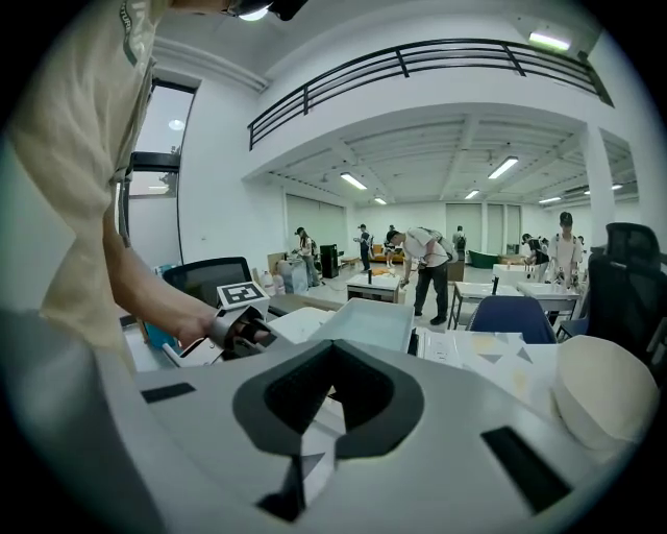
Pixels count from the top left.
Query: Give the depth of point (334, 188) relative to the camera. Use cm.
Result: Depth: 460.1 centimetres.
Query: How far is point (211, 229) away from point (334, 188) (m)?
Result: 3.577 metres
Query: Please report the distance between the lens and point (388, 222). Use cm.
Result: 525.7 centimetres.
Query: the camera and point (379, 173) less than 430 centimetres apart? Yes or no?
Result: Yes
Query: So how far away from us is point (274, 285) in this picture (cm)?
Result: It's roughly 326.7 centimetres from the lens.
